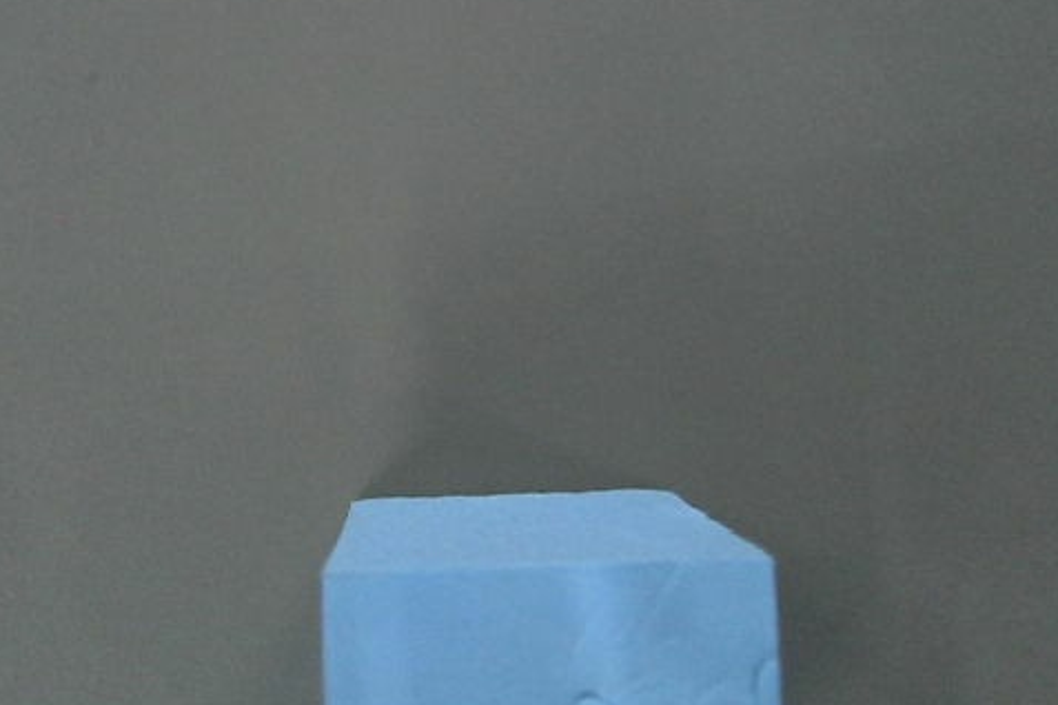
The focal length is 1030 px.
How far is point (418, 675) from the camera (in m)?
0.131
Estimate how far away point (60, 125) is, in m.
0.206
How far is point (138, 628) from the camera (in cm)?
19.3
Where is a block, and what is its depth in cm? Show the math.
Position in the image: (613, 608)
Edges: (324, 609), (775, 609)
Size in pixels = 775 - 324 = 451 px
Real size ~ 5.9 cm
Depth = focal length * real size / size in pixels = 1030 * 5.9 / 451 = 13.5 cm
